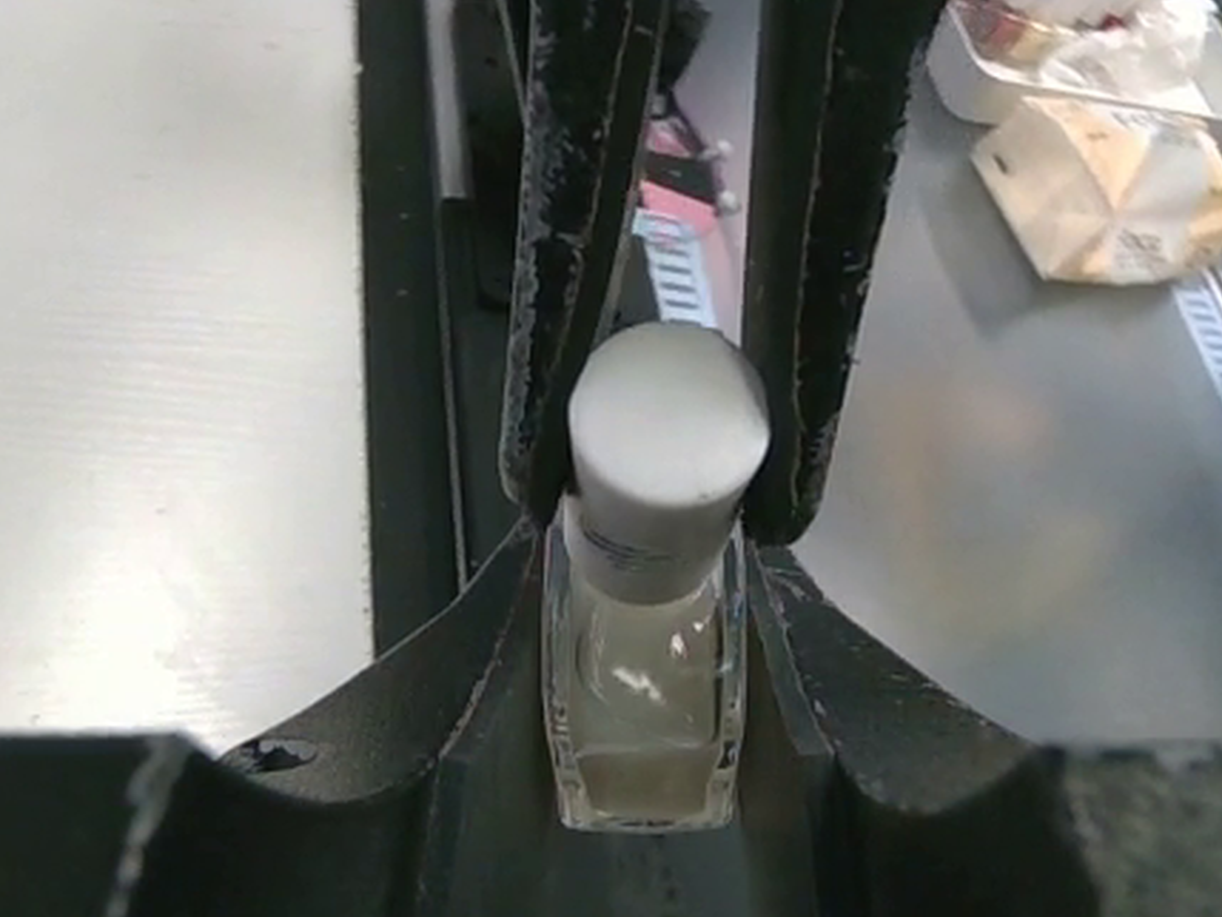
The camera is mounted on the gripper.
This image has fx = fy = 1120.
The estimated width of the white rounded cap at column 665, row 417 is 14 mm.
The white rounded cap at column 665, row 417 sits 87 mm from the camera.
